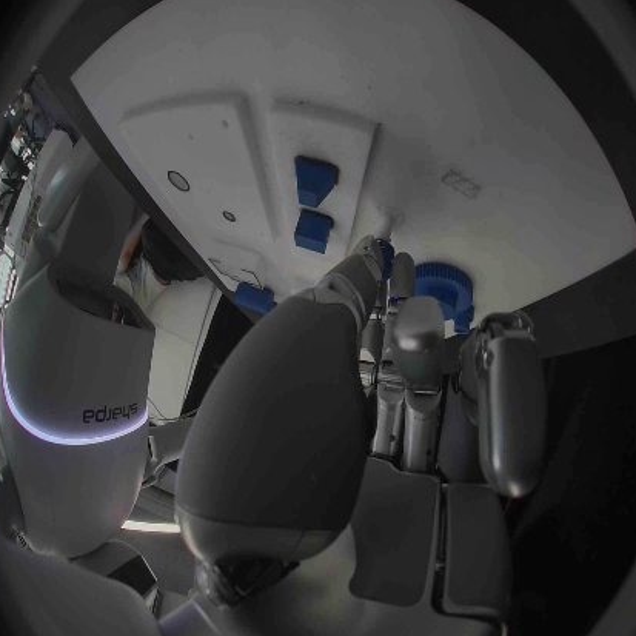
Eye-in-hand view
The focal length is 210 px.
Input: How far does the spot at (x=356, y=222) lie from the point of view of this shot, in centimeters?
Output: approximately 14.0 centimeters
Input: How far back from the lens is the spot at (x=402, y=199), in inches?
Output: approximately 4.3 inches
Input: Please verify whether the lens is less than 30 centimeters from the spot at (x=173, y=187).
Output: yep
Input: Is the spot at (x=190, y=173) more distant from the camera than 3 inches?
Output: yep
